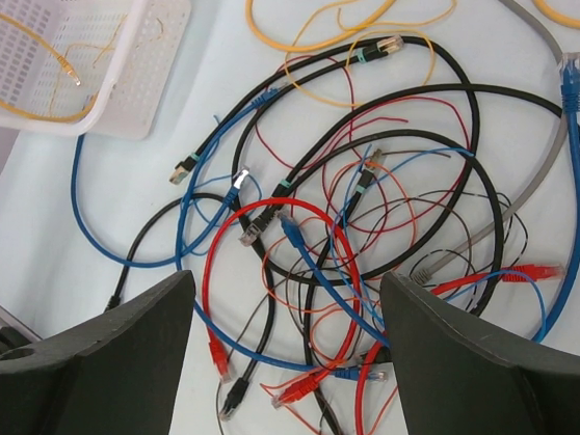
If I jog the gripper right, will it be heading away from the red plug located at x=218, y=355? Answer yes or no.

Yes.

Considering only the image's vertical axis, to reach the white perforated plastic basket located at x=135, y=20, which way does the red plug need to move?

Up.

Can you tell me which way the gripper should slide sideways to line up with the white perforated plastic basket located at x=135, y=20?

Left.

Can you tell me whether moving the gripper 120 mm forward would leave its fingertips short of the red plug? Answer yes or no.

No.

